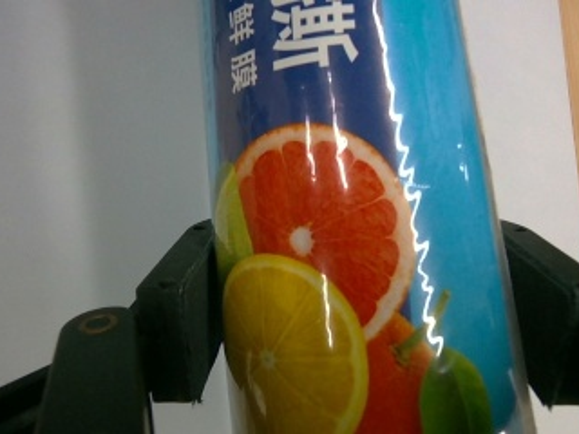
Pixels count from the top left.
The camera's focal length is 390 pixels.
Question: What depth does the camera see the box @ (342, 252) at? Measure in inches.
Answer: Approximately 2.4 in

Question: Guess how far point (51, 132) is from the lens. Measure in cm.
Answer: Approximately 18.2 cm

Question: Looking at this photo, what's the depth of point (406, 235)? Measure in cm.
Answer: Approximately 6.1 cm

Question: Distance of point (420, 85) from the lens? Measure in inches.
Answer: Approximately 2.5 in

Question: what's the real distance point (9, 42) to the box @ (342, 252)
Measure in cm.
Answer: Approximately 19.2 cm

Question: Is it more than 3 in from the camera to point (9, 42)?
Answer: Yes

